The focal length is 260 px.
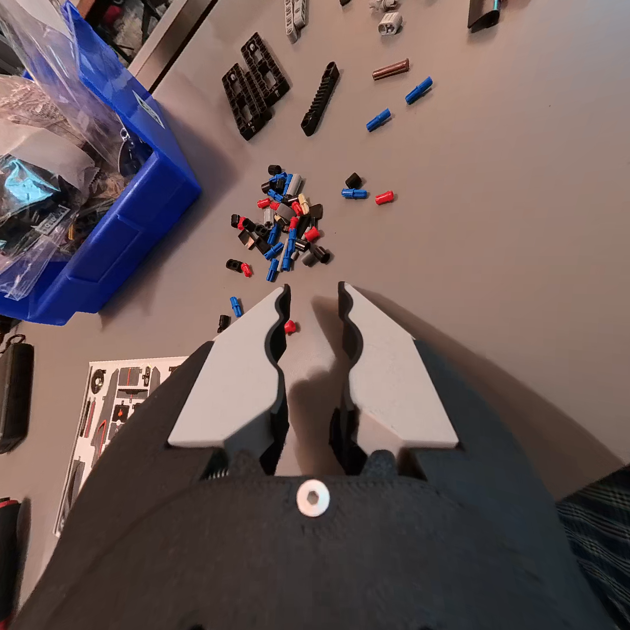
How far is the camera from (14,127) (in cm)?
21.7

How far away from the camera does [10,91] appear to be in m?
0.248

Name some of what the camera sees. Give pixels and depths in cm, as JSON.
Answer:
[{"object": "sticker sheet", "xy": [112, 402], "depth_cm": 24.1}, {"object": "black beam", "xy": [320, 98], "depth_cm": 19.6}, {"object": "blue bin", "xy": [112, 218], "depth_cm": 21.5}]

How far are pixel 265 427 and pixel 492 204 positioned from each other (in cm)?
14.2

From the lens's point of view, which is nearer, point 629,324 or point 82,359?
point 629,324

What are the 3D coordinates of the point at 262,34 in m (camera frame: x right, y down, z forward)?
(-0.054, -0.291, 0.274)

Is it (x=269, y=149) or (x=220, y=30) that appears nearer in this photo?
(x=269, y=149)

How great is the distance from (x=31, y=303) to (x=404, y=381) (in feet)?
1.140

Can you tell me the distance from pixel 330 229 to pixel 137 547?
16.3cm

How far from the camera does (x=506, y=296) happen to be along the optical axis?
11.6cm

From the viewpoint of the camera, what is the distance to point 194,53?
34.6 centimetres

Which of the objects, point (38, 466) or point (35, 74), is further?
point (38, 466)

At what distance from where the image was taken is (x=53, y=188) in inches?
8.45

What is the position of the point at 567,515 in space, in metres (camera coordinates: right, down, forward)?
(0.090, 0.071, 0.094)

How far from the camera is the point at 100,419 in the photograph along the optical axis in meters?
0.243

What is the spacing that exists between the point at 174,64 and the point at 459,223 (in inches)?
18.68

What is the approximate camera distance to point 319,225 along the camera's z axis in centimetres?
17.6

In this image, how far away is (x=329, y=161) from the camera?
0.611 ft
